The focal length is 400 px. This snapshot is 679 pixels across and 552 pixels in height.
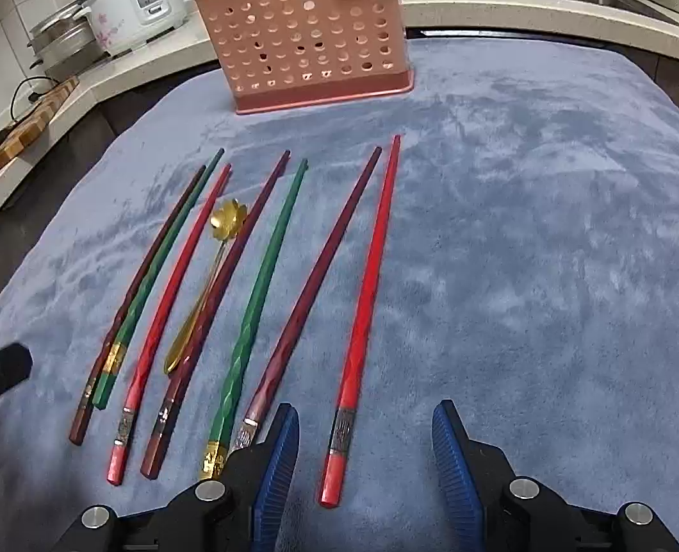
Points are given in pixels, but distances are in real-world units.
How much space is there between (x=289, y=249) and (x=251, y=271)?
25 mm

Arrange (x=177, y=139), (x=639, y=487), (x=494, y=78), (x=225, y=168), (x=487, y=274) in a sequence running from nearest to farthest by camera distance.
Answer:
(x=639, y=487) → (x=487, y=274) → (x=225, y=168) → (x=494, y=78) → (x=177, y=139)

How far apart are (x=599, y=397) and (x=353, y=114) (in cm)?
28.2

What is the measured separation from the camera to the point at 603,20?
1.275 feet

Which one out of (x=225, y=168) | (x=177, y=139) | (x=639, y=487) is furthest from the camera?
(x=177, y=139)

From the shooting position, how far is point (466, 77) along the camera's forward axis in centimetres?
33.8

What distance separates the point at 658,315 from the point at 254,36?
37.2 centimetres

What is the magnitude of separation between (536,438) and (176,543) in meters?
0.126

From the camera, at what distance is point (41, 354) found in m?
0.217

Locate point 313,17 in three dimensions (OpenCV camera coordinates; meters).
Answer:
(-0.026, -0.228, 0.295)

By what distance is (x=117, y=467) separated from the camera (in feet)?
0.500

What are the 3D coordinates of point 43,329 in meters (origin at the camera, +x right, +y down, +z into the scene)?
(-0.220, 0.032, 0.232)

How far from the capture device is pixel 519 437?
12.9 centimetres

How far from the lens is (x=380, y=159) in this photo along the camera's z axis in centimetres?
26.1

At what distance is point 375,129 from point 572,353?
0.219 metres

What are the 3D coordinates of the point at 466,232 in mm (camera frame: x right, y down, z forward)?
(66, -24, 201)

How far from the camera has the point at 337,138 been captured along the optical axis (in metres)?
0.295

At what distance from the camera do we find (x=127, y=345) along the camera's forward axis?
20.6cm

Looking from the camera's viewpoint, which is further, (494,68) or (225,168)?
(494,68)

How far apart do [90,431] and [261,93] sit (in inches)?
13.10

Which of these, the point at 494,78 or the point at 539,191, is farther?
the point at 494,78

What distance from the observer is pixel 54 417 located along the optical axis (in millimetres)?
182
